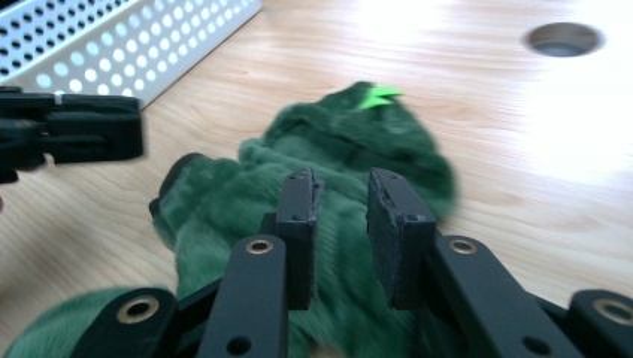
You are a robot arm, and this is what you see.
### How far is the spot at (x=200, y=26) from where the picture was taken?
0.341 metres.

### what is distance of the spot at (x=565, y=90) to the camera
0.214 metres.

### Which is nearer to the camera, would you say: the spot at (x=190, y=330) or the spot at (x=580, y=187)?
The spot at (x=190, y=330).

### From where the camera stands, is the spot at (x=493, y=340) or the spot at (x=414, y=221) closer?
The spot at (x=493, y=340).

